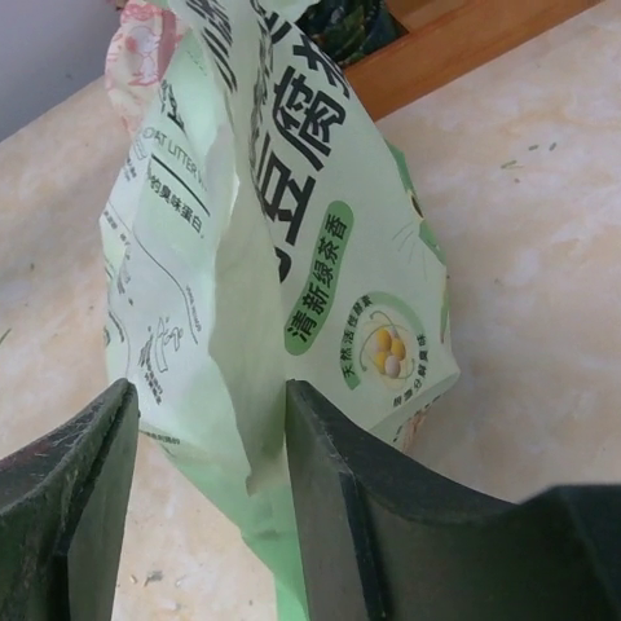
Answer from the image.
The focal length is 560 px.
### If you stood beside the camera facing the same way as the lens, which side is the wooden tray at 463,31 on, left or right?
Right

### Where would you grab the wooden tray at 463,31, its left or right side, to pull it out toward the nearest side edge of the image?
Right

